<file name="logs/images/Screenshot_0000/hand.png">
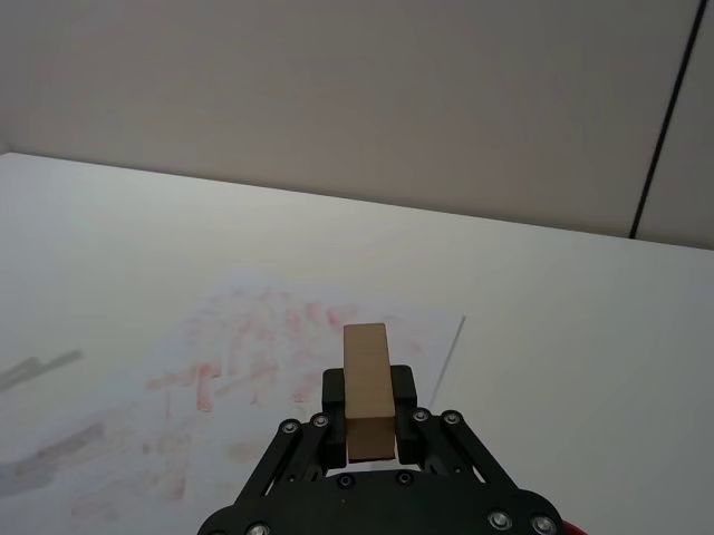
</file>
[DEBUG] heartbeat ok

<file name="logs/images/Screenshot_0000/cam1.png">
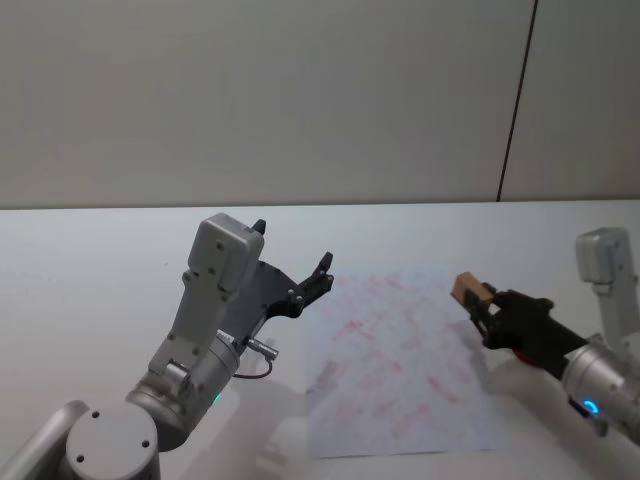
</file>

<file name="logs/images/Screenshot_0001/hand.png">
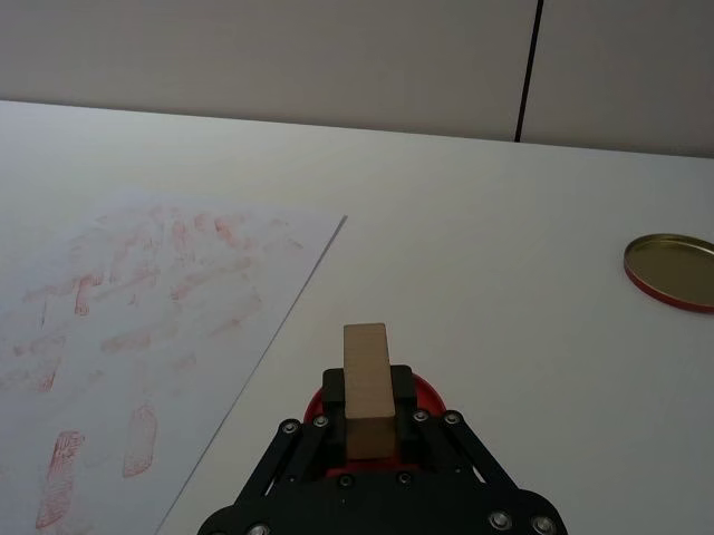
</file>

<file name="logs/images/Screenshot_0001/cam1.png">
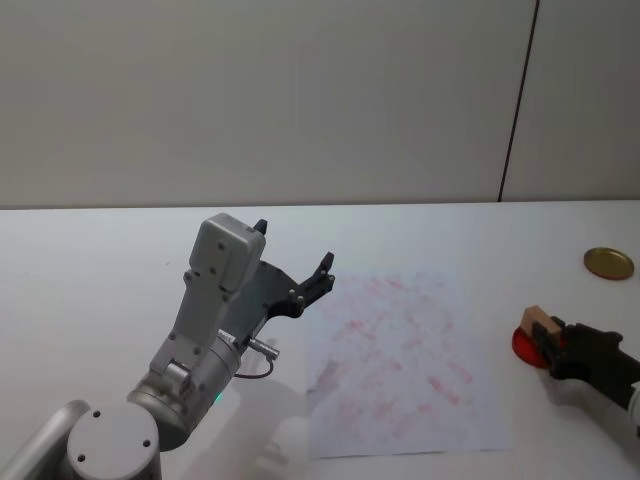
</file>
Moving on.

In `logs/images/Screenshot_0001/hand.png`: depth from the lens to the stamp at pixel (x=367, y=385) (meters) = 0.166
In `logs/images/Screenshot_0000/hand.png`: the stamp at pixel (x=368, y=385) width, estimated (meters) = 0.018
